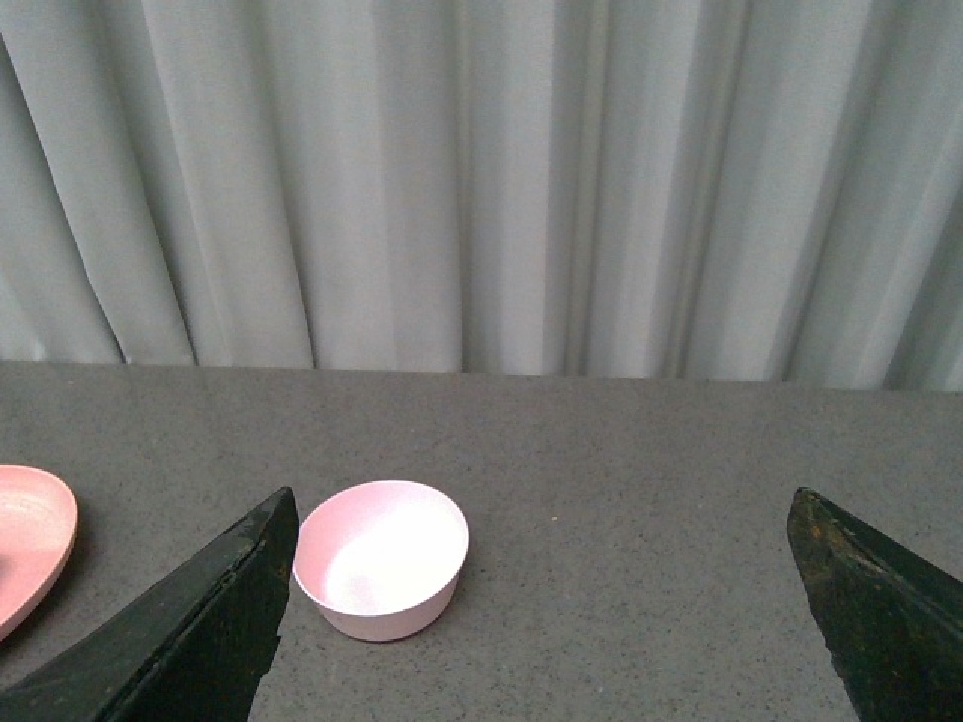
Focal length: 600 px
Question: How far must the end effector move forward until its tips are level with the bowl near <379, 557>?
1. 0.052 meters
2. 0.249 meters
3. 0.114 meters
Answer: 2

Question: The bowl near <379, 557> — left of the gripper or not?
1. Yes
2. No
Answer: 1

